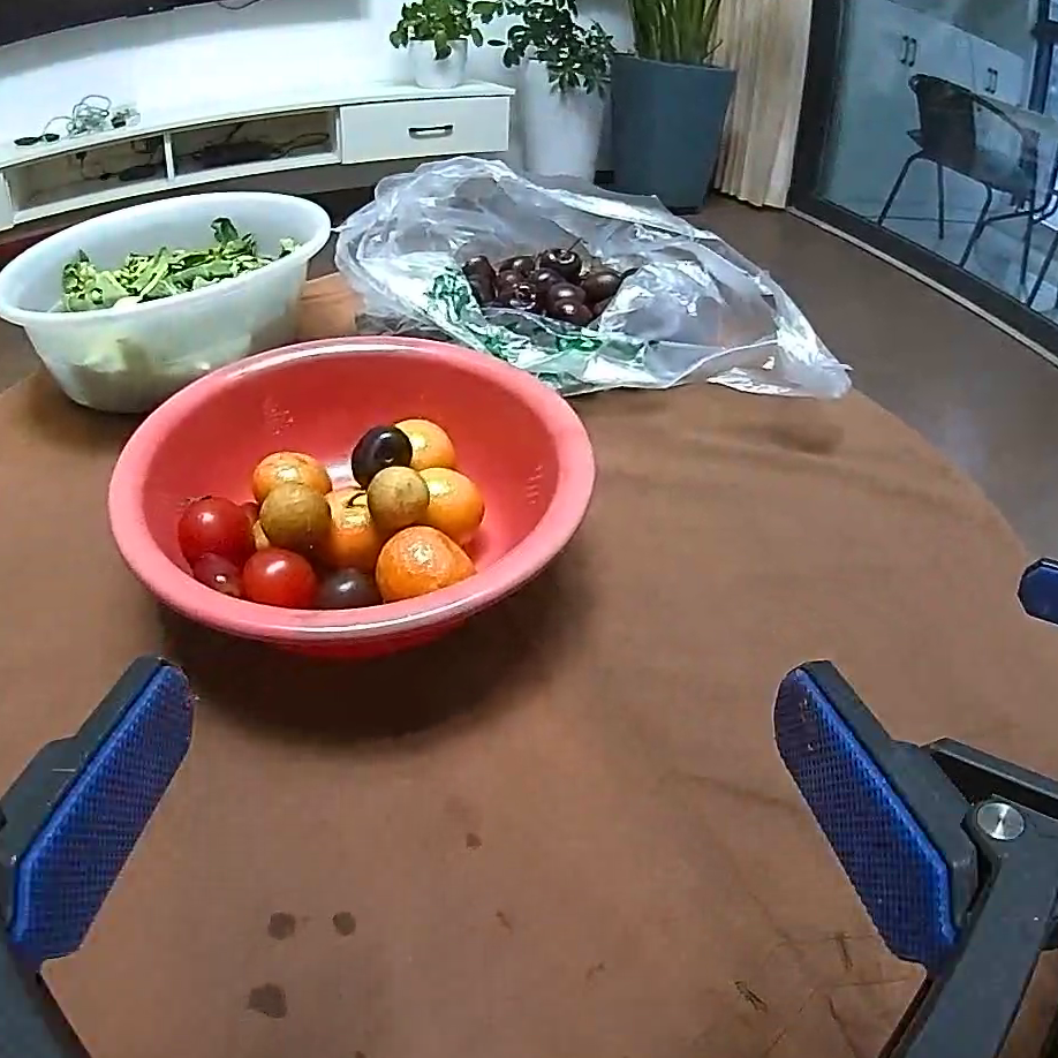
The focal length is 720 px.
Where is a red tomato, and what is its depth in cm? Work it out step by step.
Pixel: (276, 576)
Endpoints: (242, 571), (316, 583)
Size in the image = √((316 − 242)² + (583 − 571)²) = 75 px
True size ≈ 3.0 cm
Distance = focal length × true size / size in the image = 720 × 3.0 / 75 = 28.8 cm
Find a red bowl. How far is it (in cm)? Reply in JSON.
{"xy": [320, 394], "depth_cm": 36.0}
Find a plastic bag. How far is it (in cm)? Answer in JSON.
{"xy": [692, 310], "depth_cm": 43.2}
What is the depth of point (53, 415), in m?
0.41
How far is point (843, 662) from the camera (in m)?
0.27
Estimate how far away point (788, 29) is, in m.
2.07
